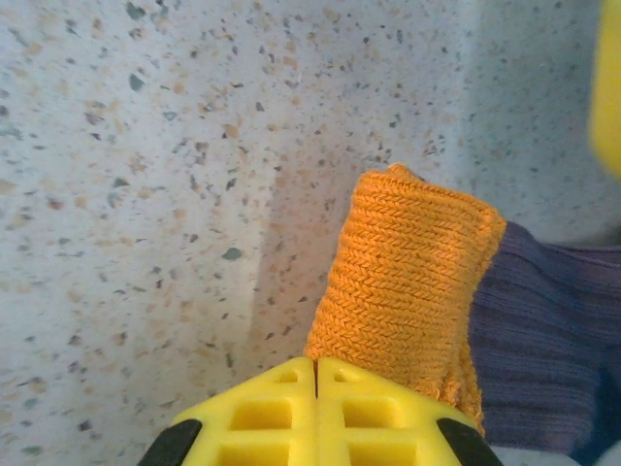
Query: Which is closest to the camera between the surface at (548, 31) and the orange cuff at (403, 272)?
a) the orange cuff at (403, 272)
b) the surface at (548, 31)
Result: a) the orange cuff at (403, 272)
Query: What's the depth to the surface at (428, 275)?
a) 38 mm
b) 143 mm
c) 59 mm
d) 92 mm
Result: d) 92 mm
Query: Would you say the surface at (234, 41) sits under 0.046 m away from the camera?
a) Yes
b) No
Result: b) No
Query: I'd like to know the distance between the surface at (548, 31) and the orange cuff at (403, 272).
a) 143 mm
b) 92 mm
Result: a) 143 mm
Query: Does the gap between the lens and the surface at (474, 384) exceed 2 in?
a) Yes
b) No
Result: a) Yes
